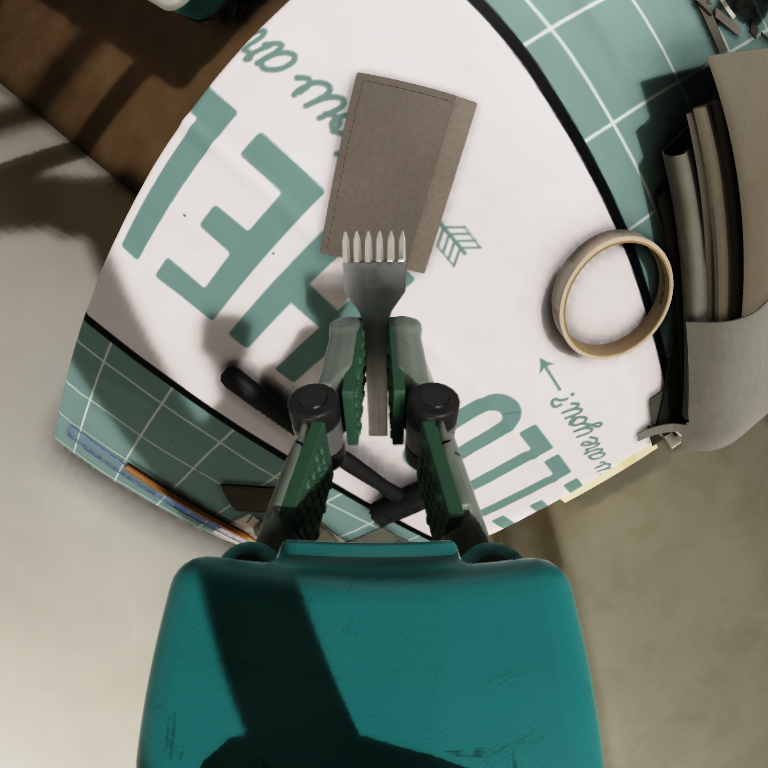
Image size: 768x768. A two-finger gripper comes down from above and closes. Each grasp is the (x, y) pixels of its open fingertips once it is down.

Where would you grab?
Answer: [[562, 348], [621, 218]]

